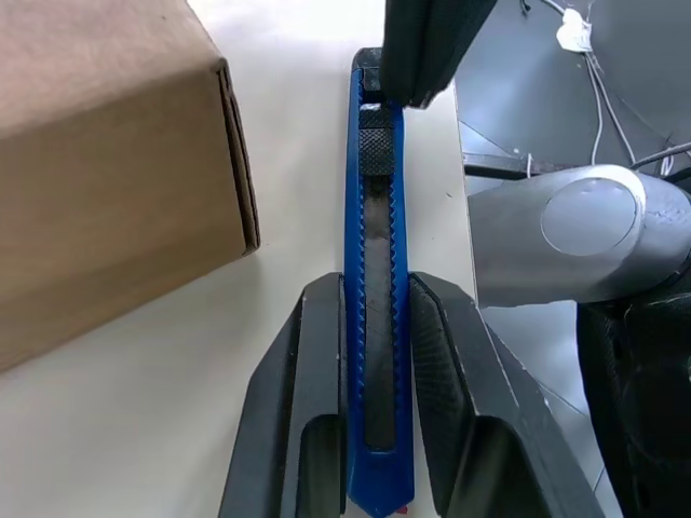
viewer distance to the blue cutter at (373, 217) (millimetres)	105
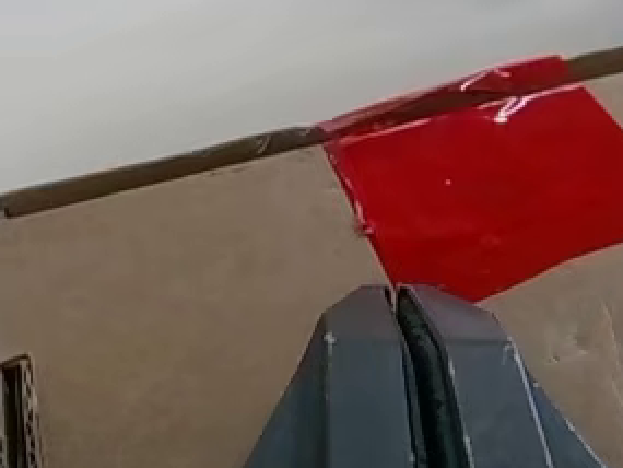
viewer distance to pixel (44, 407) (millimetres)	104
